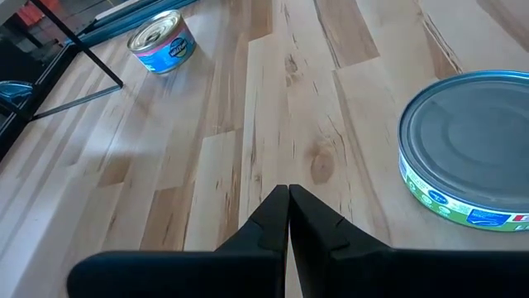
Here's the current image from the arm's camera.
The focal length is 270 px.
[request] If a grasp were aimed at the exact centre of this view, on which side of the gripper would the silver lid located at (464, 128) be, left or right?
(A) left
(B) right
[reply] B
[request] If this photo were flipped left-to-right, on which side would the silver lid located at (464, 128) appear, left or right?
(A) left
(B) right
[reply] A
